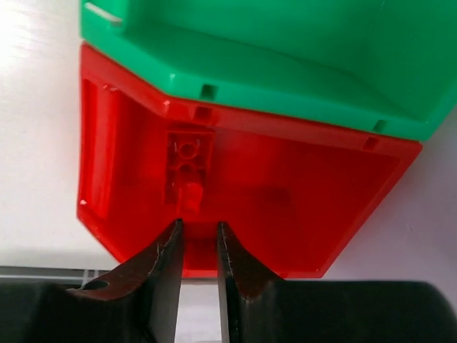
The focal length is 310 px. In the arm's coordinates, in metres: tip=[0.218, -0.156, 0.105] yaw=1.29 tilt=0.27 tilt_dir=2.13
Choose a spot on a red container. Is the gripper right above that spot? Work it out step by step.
Red container: pixel (294, 183)
Going straight down, the gripper lands at: (184, 151)
Offset right in the image ≈ 0.092 m
Offset up in the image ≈ -0.053 m
Image right, in the arm's axes = (cos(yaw), sin(yaw)) = (cos(1.29), sin(1.29)) = (0.277, 0.961)
Image up, in the arm's axes = (-sin(yaw), cos(yaw)) = (-0.961, 0.277)
Move = offset right × image right + offset up × image up = 0.092 × (0.277, 0.961) + (-0.053) × (-0.961, 0.277) = (0.076, 0.074) m
New position = tip + move = (0.218, -0.156) + (0.076, 0.074) = (0.294, -0.082) m
Distance to move = √(0.076² + 0.074²) = 0.106 m
Lined up (within 0.02 m)? 0.106 ≥ 0.02, so no
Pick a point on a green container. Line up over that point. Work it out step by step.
Green container: pixel (365, 65)
Going straight down, the gripper lands at: (184, 151)
Offset right in the image ≈ 0.124 m
Offset up in the image ≈ 0.043 m
Image right, in the arm's axes = (cos(yaw), sin(yaw)) = (cos(1.29), sin(1.29)) = (0.277, 0.961)
Image up, in the arm's axes = (-sin(yaw), cos(yaw)) = (-0.961, 0.277)
Move = offset right × image right + offset up × image up = 0.124 × (0.277, 0.961) + 0.043 × (-0.961, 0.277) = (-0.007, 0.131) m
New position = tip + move = (0.218, -0.156) + (-0.007, 0.131) = (0.211, -0.025) m
Distance to move = √((-0.007)² + 0.131²) = 0.131 m
Lined up before moving (within 0.02 m)? 0.131 ≥ 0.02, so no
